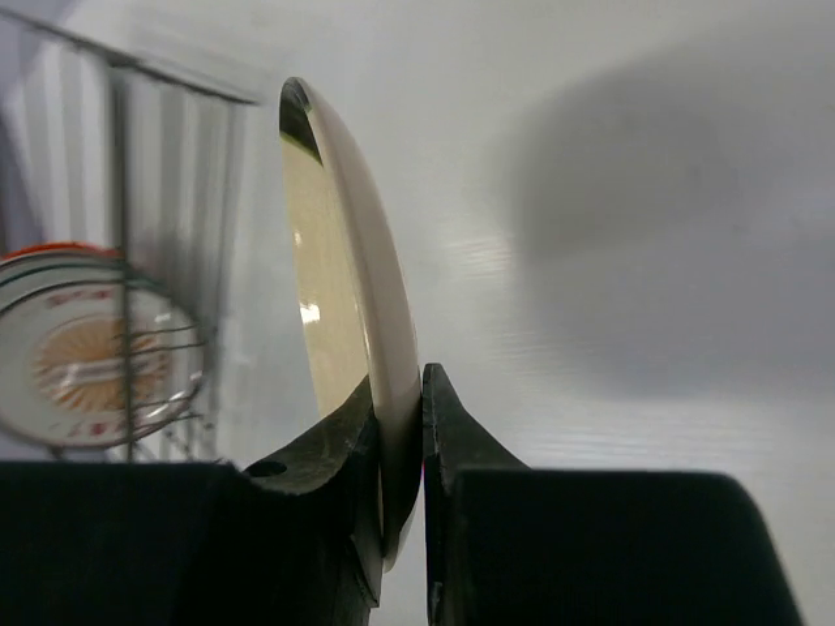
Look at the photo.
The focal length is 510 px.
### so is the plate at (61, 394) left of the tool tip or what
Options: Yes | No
Yes

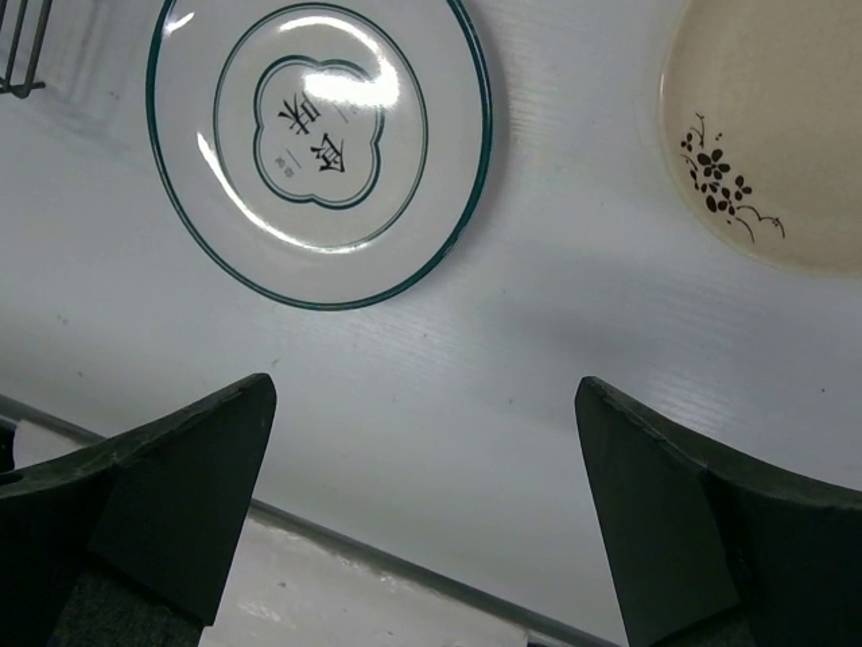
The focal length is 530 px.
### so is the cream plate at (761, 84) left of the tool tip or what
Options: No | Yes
No

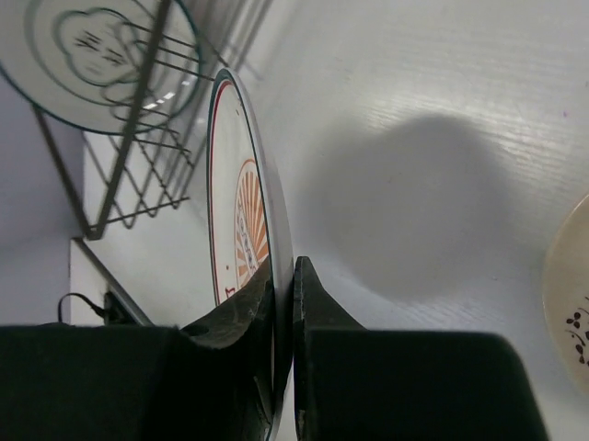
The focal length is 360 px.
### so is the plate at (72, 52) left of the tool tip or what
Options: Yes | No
Yes

